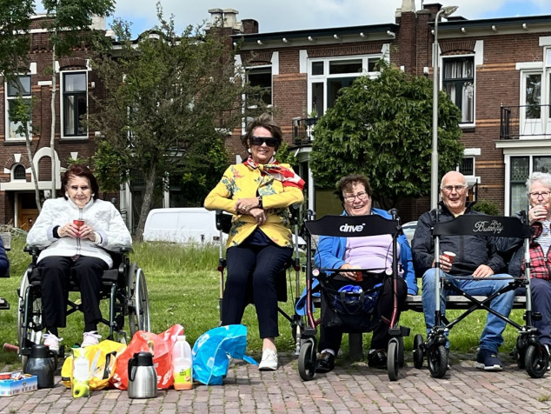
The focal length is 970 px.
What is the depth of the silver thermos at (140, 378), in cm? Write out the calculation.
Edge pixels: (142, 351), (142, 398)
Real size across the view: about 30.6 cm
Apparent size = 398 - 351 = 47 px
Depth = focal length * real size / apparent size = 970 * 30.6 / 47 = 631.5 cm
